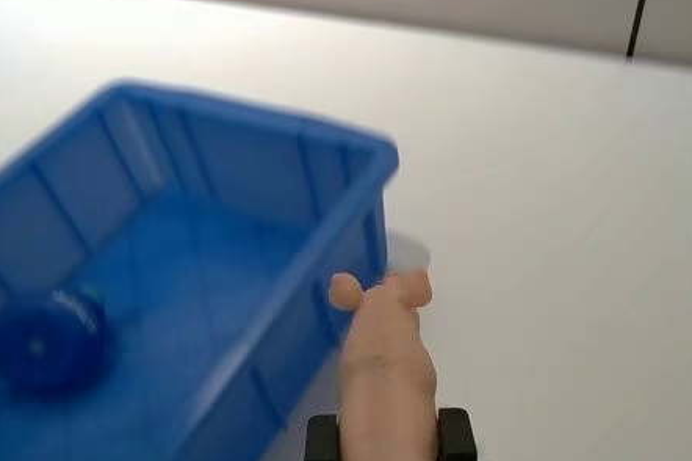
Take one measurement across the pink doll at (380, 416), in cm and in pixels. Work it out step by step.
Actual size ~ 2.6 cm
Edges: (339, 419), (436, 414)
Size in pixels = sqrt((436 - 339)**2 + (419 - 414)**2) = 97 px
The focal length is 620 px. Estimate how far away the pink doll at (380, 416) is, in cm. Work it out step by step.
Depth = focal length * actual size / size in pixels = 620 * 2.6 / 97 = 16.6 cm
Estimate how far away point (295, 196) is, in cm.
33.0
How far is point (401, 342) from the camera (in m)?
0.174
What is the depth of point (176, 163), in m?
0.358
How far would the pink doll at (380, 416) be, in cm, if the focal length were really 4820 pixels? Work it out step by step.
Depth = focal length * actual size / size in pixels = 4820 * 2.6 / 97 = 129.2 cm
